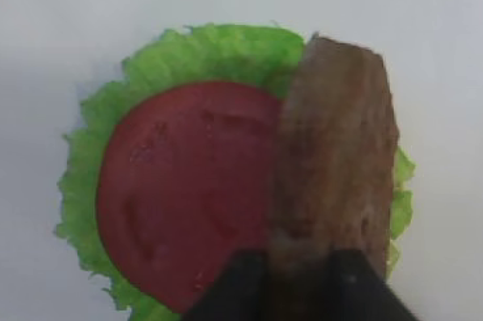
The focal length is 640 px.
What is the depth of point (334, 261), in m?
0.112
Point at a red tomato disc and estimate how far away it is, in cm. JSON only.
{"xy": [183, 190], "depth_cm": 21.8}
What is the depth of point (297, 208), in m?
0.113
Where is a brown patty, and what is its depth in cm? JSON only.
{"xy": [337, 129], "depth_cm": 11.9}
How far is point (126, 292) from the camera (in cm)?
23.1
